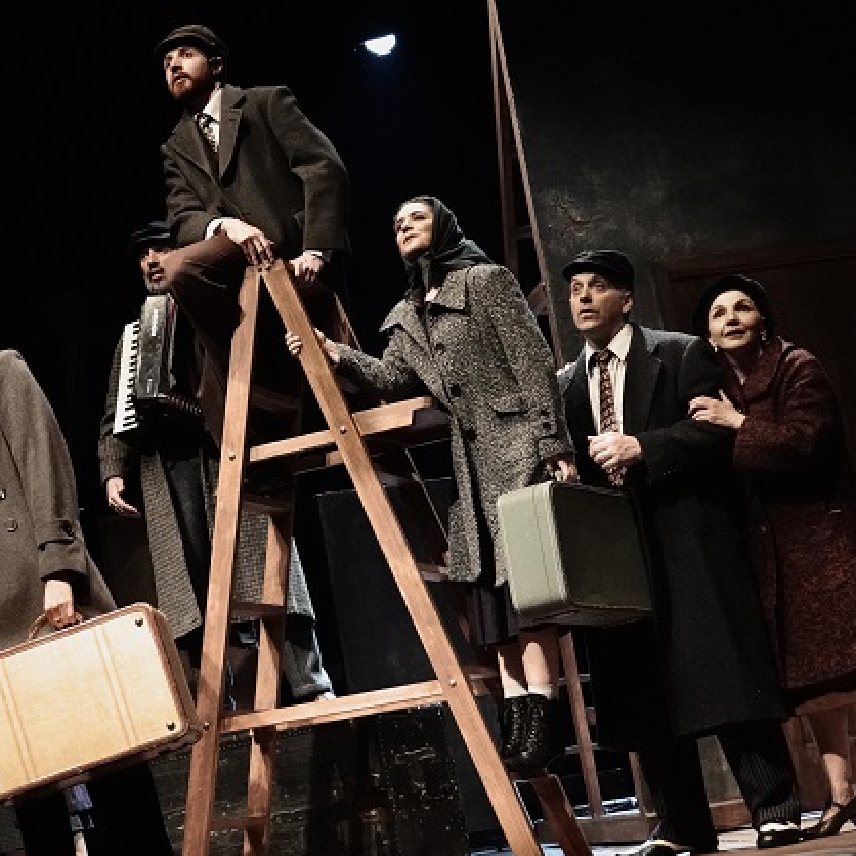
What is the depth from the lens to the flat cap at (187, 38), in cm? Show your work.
Edge pixels: (155, 47), (227, 48)
Physical size across the view ≈ 21.2 cm
Size in the image = √((227 − 155)² + (48 − 47)²) = 72 px
Focal length ≈ 1990 px
Depth = focal length × physical size / size in the image = 1990 × 21.2 / 72 = 585.9 cm
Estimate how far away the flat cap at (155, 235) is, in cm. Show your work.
Edge pixels: (130, 244), (174, 236)
Physical size across the view ≈ 14.8 cm
Size in the image = √((174 − 130)² + (244 − 236)²) = 45 px
Depth = focal length × physical size / size in the image = 1990 × 14.8 / 45 = 654.5 cm
